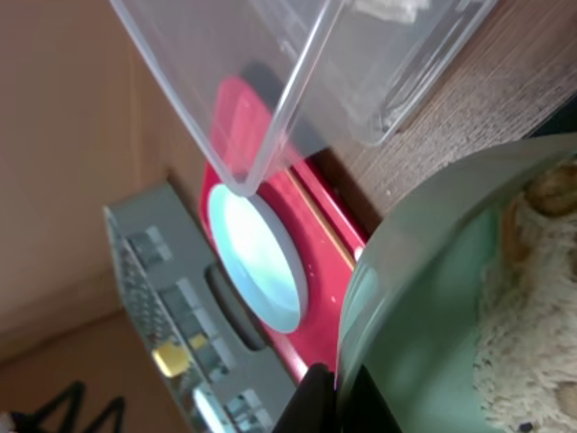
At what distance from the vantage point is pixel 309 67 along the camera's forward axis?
0.164 metres

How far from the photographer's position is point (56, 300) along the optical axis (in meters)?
1.159

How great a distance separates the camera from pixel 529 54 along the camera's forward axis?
0.626 ft

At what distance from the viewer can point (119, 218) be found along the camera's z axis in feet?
2.259

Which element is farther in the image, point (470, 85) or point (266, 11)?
point (266, 11)

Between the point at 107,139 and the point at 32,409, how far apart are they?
0.723m

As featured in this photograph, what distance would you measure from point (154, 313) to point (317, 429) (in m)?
0.780

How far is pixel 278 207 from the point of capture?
45.0 cm

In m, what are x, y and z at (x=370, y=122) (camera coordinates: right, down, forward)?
(0.054, -0.061, 0.288)

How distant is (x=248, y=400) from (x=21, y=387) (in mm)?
790

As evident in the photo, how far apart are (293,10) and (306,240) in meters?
0.207

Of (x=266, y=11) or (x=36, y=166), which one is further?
(x=36, y=166)

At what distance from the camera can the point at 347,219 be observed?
1.143 ft

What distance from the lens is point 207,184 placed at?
56.4 cm

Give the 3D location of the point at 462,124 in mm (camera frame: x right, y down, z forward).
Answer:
(96, -51, 235)

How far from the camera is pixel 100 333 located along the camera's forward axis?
120.6 centimetres

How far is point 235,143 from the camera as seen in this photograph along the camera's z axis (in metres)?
0.265

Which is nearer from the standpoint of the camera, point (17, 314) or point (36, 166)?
point (36, 166)

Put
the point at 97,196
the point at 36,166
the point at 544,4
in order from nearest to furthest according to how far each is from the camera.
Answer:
the point at 544,4
the point at 36,166
the point at 97,196

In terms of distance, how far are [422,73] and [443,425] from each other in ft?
0.592

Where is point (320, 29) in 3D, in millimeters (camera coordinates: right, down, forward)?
(11, -63, 150)

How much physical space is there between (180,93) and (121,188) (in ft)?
2.330

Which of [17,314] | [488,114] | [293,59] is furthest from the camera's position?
[17,314]
